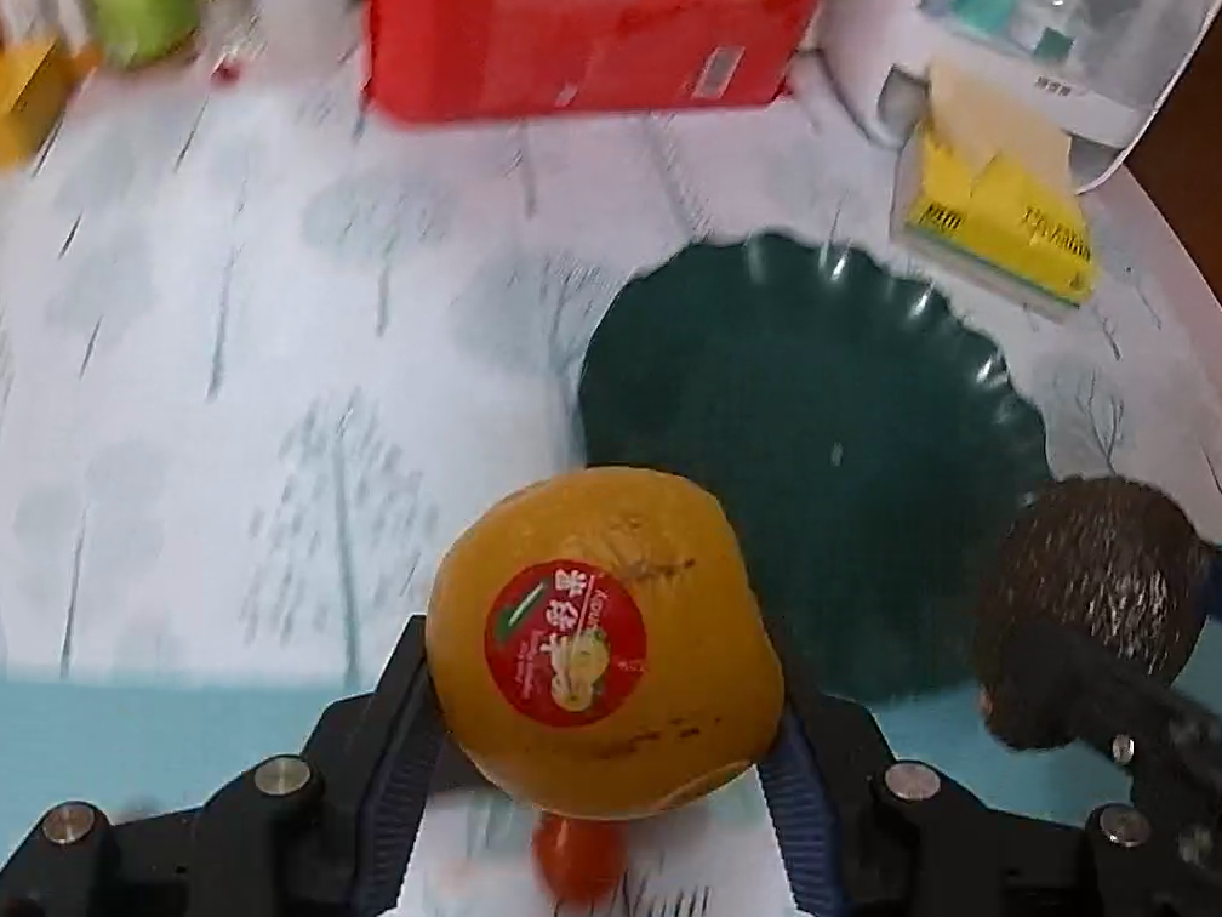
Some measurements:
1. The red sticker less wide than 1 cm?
No
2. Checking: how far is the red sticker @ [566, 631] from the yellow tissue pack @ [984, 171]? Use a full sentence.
Going straight from the red sticker @ [566, 631] to the yellow tissue pack @ [984, 171] covers 42.0 cm.
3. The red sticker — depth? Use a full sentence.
The estimated depth of the red sticker from the camera is 9.0 cm.
